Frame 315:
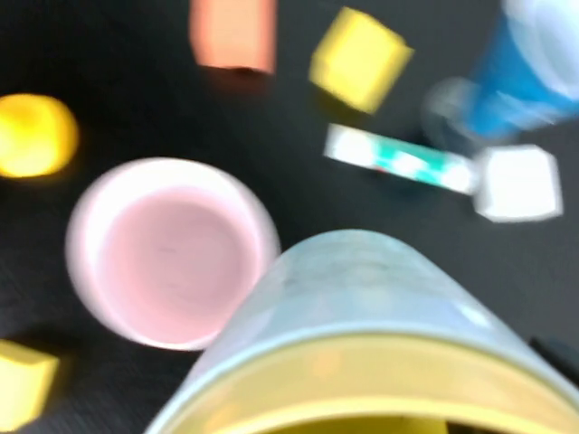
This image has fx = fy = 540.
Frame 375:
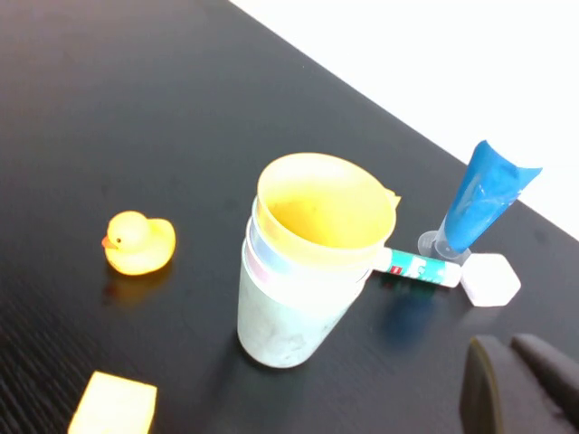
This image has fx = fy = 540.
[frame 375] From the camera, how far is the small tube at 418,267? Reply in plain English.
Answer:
I'd say 44.2 cm.
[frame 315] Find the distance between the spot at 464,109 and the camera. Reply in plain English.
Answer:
34.6 cm or so.
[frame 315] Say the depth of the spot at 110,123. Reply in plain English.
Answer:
About 32.4 cm from the camera.
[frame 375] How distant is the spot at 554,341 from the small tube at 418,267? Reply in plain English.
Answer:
11.6 cm or so.
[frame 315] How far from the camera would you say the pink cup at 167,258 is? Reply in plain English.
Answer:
Around 31.5 cm.
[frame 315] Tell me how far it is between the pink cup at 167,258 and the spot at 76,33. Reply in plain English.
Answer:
They're about 14.5 cm apart.
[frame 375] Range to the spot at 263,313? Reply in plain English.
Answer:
I'd say 31.7 cm.
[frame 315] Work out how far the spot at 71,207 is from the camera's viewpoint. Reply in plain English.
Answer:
Approximately 31.7 cm.
